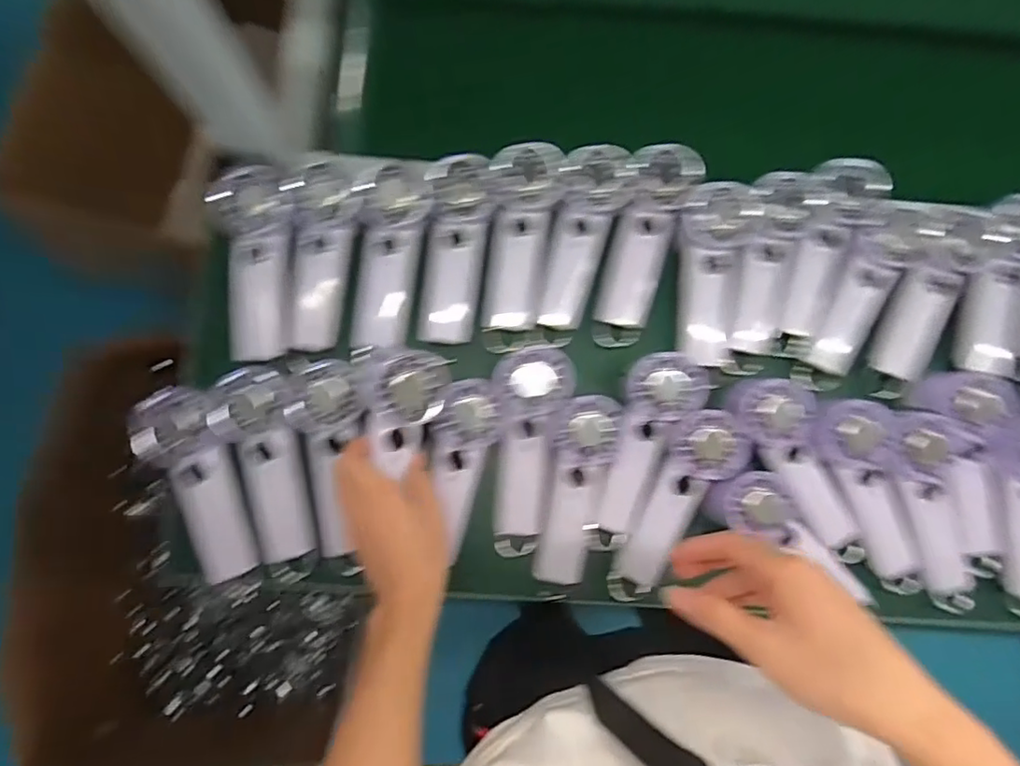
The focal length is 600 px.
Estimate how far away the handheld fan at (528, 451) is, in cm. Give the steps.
Endpoints: (531, 346), (531, 552)
Actual size: about 19.2 cm
Size in the image = 552 - 346 = 206 px
Depth = focal length * actual size / size in the image = 600 * 19.2 / 206 = 55.9 cm
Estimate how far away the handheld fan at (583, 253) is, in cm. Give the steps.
Endpoints: (600, 144), (569, 336)
Actual size: about 18.9 cm
Size in the image = sqrt((600 - 569)^2 + (336 - 144)^2) = 194 px
Depth = focal length * actual size / size in the image = 600 * 18.9 / 194 = 58.5 cm
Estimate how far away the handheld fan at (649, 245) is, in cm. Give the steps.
Endpoints: (674, 143), (623, 346)
Actual size: about 20.5 cm
Size in the image = sqrt((674 - 623)^2 + (346 - 143)^2) = 209 px
Depth = focal length * actual size / size in the image = 600 * 20.5 / 209 = 58.9 cm
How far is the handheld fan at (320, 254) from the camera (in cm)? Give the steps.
Endpoints: (321, 157), (322, 351)
Actual size: about 18.8 cm
Size in the image = sqrt((322 - 321)^2 + (351 - 157)^2) = 194 px
Depth = focal length * actual size / size in the image = 600 * 18.8 / 194 = 58.1 cm
